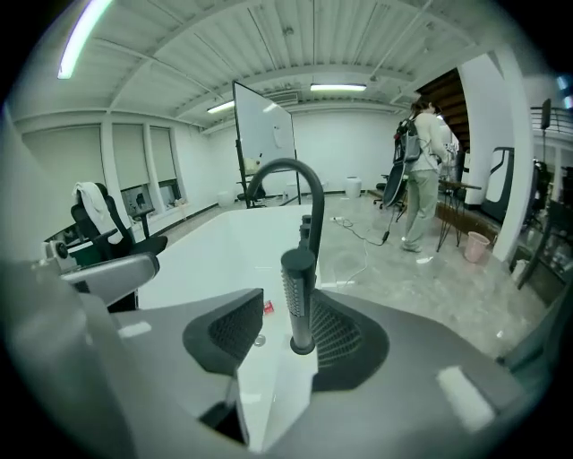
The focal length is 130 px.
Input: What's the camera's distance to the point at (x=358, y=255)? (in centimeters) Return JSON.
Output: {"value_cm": 127}
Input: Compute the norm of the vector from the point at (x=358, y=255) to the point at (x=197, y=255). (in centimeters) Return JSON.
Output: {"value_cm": 139}
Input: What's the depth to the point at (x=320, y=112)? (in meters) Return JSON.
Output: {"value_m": 3.13}
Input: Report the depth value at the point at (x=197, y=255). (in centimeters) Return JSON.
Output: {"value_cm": 71}
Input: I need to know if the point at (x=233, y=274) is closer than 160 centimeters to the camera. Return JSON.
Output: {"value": true}
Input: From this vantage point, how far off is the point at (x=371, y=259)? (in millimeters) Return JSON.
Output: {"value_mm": 1183}
